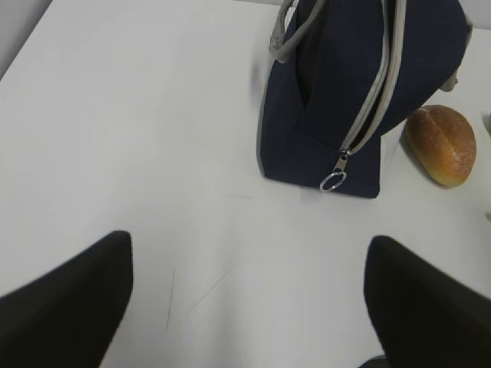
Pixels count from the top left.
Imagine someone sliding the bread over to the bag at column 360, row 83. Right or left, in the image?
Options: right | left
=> left
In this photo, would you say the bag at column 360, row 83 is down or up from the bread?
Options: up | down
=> up
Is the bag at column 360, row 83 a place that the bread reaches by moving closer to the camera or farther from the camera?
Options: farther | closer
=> closer
